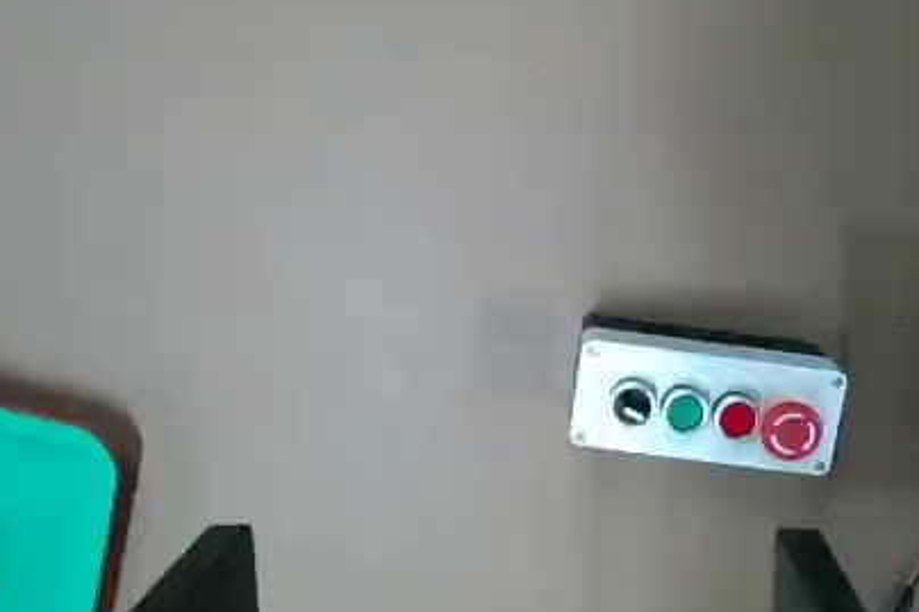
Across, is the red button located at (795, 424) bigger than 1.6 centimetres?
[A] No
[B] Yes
[B]
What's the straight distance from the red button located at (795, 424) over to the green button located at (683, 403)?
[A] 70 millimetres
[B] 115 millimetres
[A]
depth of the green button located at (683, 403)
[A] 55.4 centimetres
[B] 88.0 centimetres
[A]
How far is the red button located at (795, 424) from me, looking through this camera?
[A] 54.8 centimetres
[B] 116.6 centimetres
[A]
